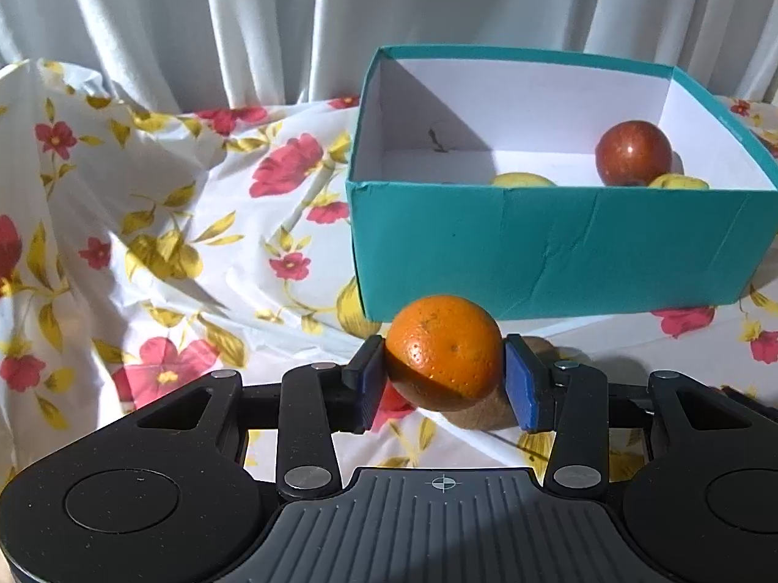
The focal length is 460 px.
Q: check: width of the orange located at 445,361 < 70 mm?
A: Yes
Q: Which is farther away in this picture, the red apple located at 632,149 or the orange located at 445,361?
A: Farther: the red apple
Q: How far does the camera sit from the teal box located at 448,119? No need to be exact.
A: The depth is 17 in.
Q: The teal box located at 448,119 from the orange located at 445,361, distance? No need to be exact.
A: 13 in or so.
